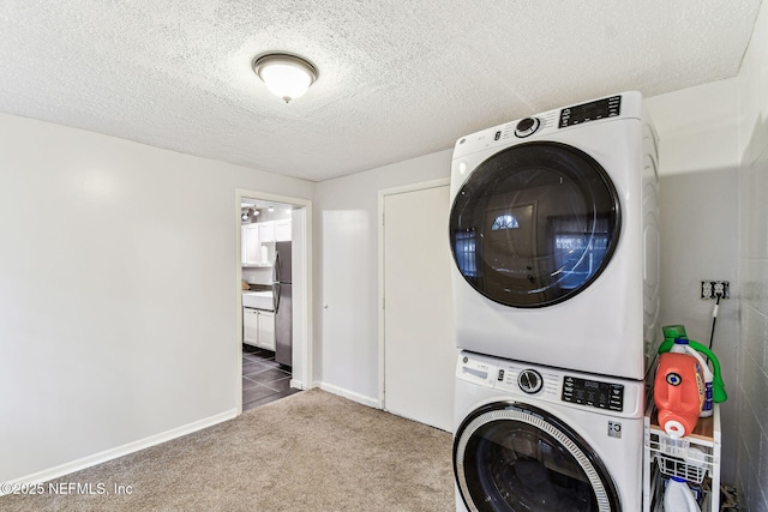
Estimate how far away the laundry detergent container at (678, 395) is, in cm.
122.9
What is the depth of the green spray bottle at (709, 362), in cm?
141.2
